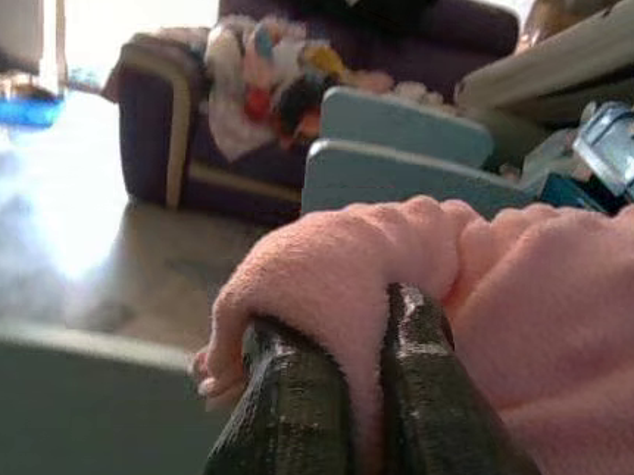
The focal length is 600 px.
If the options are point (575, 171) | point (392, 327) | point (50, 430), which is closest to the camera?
point (392, 327)

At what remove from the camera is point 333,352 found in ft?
0.237

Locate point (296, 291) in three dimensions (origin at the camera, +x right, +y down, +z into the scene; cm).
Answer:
(-0.3, 0.7, 7.9)

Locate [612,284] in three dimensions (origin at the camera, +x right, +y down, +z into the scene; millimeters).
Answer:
(51, 8, 103)

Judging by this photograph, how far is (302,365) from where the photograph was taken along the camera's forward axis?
0.228ft

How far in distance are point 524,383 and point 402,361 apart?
38mm

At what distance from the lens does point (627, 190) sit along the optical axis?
0.917m

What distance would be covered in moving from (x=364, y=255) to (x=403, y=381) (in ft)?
0.097

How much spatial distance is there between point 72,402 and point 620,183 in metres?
0.865

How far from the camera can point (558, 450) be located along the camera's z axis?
83 mm

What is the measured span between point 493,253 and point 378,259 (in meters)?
0.034

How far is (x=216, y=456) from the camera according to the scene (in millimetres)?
64

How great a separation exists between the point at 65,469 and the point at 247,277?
378mm

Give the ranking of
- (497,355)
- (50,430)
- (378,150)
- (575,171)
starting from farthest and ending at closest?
(575,171) > (378,150) > (50,430) > (497,355)

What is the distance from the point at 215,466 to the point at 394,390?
2.2 cm

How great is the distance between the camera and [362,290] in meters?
0.084

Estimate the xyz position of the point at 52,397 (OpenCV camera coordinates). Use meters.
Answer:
(-0.173, 0.105, 0.379)

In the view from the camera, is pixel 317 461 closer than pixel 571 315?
Yes

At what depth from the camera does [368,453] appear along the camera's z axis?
6.9 cm

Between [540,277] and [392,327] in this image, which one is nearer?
[392,327]

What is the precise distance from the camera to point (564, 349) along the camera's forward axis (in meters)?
0.098

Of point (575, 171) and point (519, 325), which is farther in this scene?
point (575, 171)

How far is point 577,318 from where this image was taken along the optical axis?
101 mm
